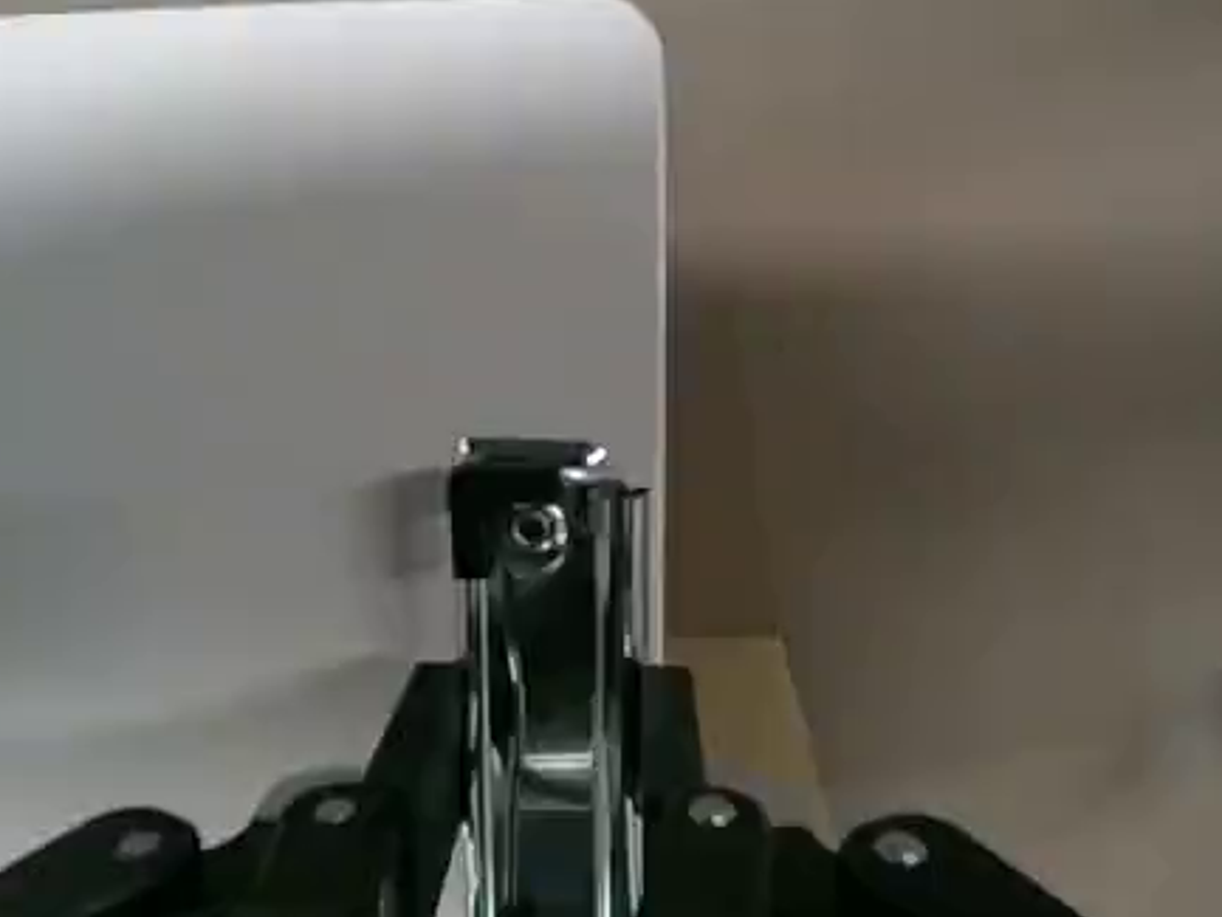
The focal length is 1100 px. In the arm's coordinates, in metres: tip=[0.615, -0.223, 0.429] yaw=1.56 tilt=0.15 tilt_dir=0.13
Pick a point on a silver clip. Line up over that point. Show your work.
Silver clip: pixel (537, 650)
Going straight down, the gripper lands at: (556, 723)
Offset right in the picture ~ -0.002 m
Offset up in the picture ~ 0.016 m
Picture right, in the arm's axes = (cos(yaw), sin(yaw)) = (cos(1.56), sin(1.56)) = (0.011, 1.000)
Picture up, in the arm's axes = (-sin(yaw), cos(yaw)) = (-1.000, 0.011)
Move = offset right * picture right + offset up * picture up = -0.002 * (0.011, 1.000) + 0.016 * (-1.000, 0.011) = (-0.016, -0.002) m
Goal = tip + move = (0.615, -0.223) + (-0.016, -0.002) = (0.599, -0.225) m
Length of the move = sqrt((-0.016)**2 + (-0.002)**2) = 0.016 m
Already lined up (within 0.02 m)? 0.016 < 0.02, so yes
